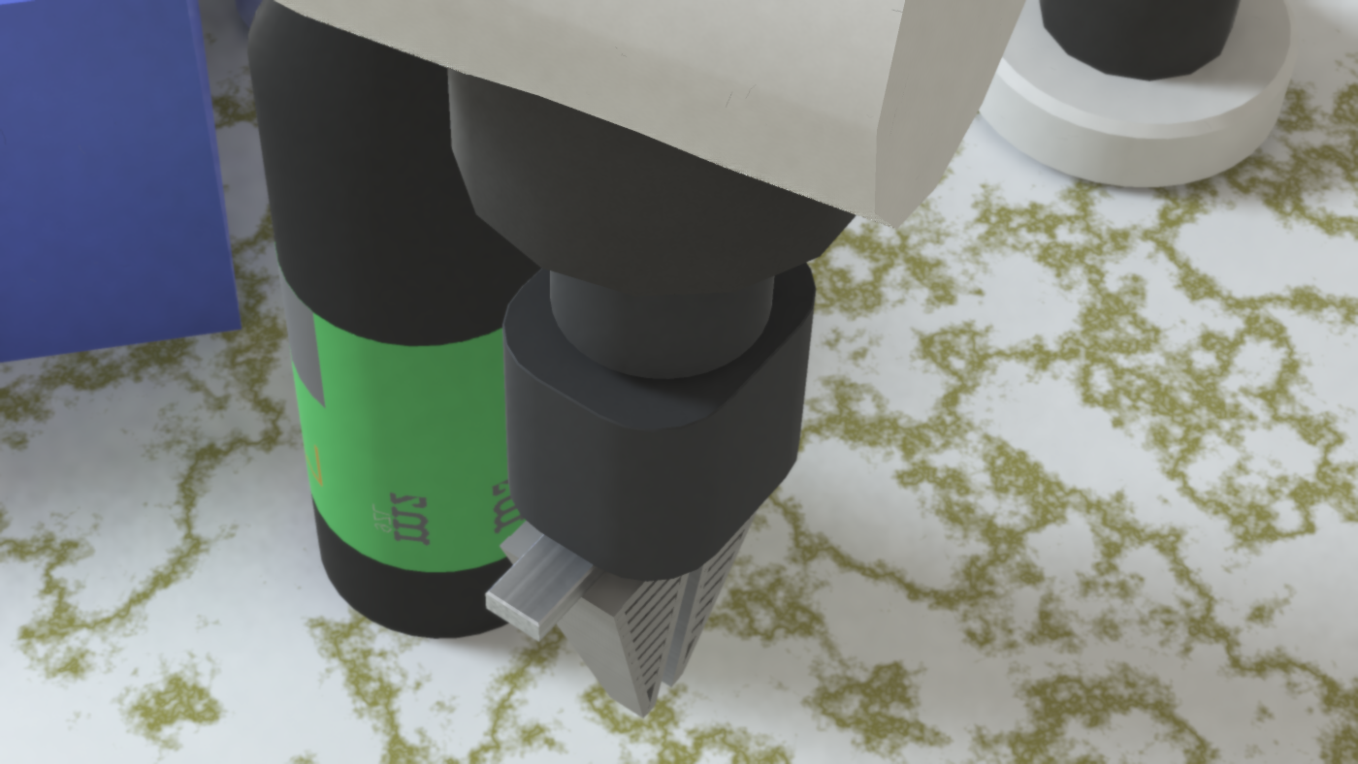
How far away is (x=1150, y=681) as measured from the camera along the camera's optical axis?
2.682 feet

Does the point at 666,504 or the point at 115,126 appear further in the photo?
the point at 115,126

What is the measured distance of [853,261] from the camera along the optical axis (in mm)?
928

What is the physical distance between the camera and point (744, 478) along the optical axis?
484mm

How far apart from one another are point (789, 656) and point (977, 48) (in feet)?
1.47

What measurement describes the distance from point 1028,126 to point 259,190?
29.8 cm

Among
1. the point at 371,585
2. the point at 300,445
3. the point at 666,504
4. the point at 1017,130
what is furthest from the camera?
the point at 1017,130

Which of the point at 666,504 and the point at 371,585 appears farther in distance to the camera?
the point at 371,585

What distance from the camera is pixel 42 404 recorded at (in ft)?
2.87

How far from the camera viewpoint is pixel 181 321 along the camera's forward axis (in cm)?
88.8

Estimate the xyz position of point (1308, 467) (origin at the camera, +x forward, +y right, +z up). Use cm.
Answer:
(87.5, 22.4, -3.1)

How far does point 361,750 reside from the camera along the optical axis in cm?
79.1

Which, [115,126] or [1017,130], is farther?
[1017,130]

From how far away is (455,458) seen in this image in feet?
2.43

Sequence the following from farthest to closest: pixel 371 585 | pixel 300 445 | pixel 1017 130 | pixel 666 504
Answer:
pixel 1017 130
pixel 300 445
pixel 371 585
pixel 666 504

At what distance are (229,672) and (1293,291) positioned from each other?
0.42 m

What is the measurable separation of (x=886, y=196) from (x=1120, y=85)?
59.7 centimetres

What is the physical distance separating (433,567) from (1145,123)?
33.3cm

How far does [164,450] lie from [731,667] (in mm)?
216

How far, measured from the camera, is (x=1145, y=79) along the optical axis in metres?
0.94

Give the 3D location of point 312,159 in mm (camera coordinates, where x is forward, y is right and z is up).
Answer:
(647, -97, 59)

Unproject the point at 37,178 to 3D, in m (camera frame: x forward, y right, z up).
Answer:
(0.817, -0.214, 0.068)

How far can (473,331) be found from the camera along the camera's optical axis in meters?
0.70
